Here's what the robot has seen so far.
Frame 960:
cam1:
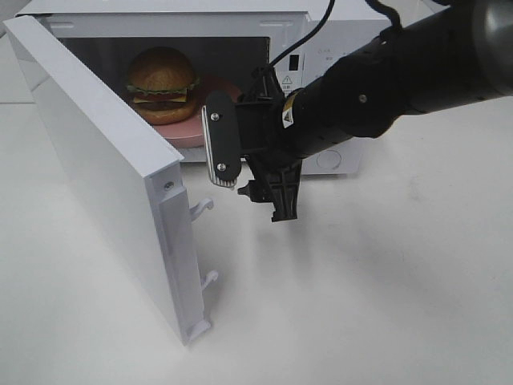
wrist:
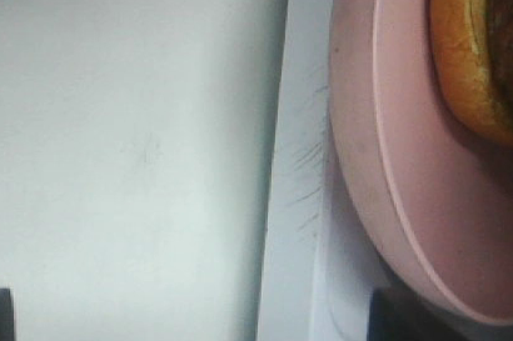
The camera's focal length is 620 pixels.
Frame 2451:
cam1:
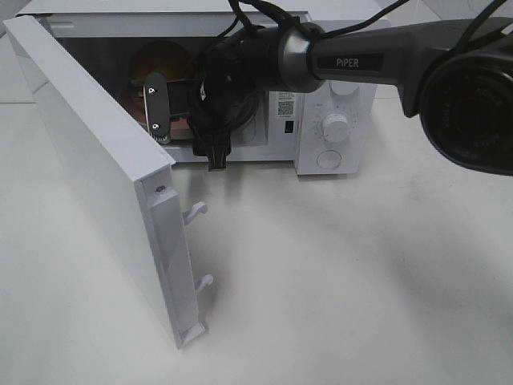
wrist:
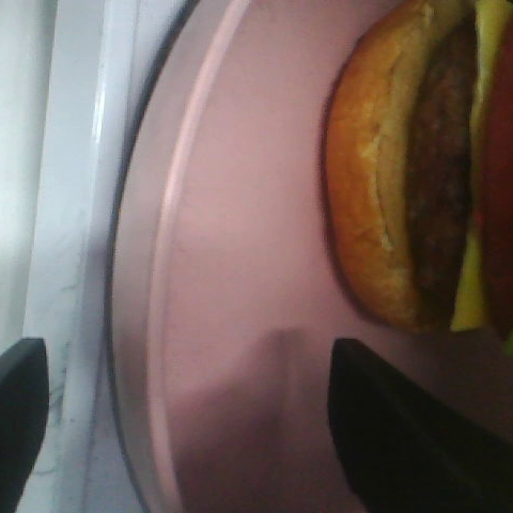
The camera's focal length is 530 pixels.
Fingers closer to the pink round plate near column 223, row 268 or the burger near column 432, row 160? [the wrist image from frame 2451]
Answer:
the pink round plate
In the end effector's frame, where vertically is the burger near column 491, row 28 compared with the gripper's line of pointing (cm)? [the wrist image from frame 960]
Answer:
3 centimetres up
